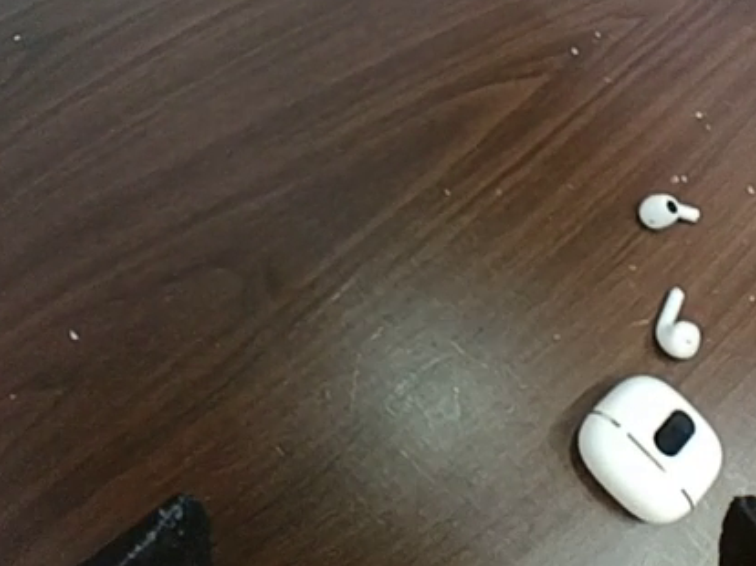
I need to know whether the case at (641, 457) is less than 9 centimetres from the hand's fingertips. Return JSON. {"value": false}
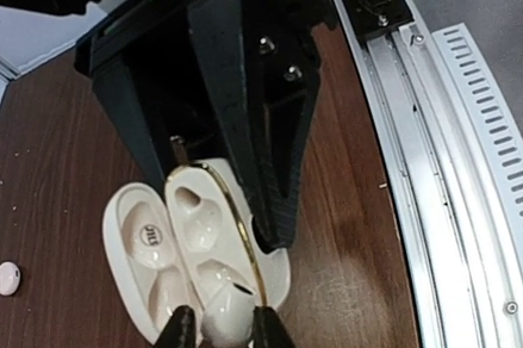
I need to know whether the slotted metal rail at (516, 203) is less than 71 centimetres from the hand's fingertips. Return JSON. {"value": true}
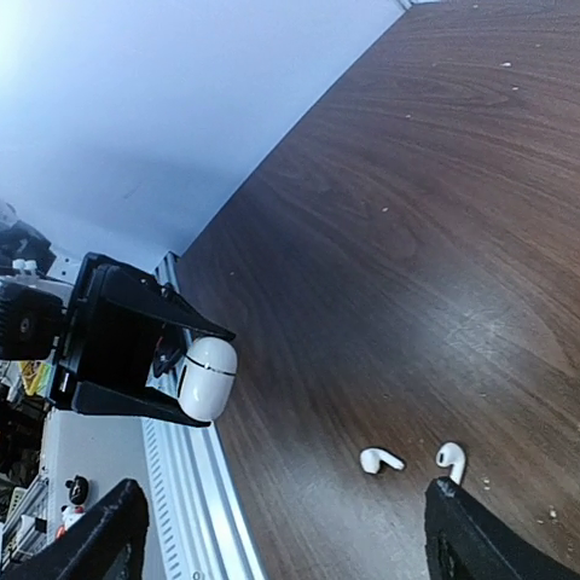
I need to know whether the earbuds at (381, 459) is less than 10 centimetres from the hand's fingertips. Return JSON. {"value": false}
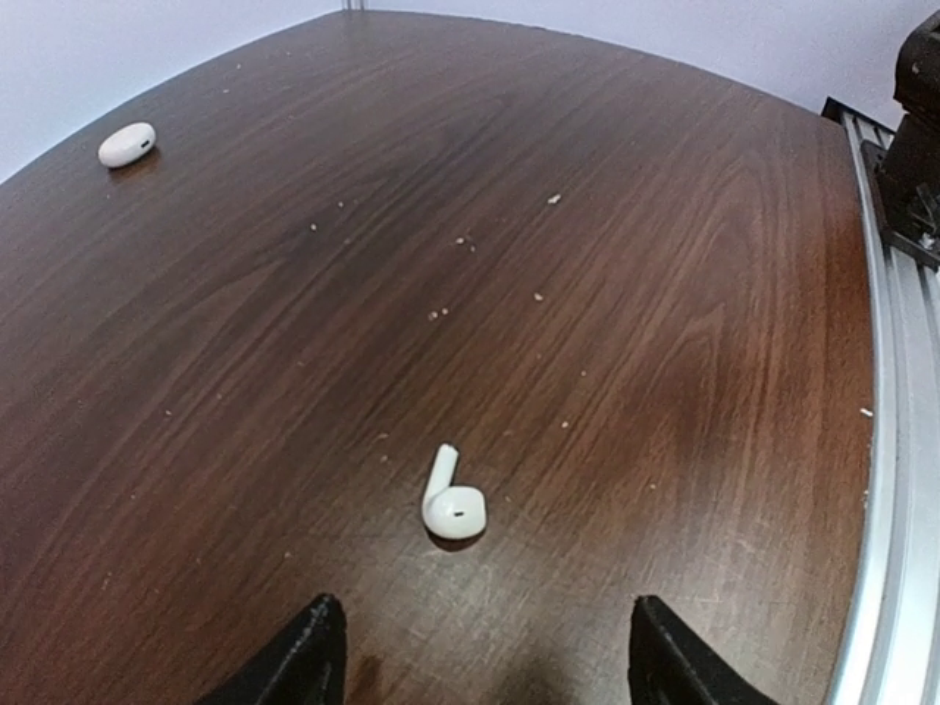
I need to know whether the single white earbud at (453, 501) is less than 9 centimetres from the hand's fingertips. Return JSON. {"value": true}
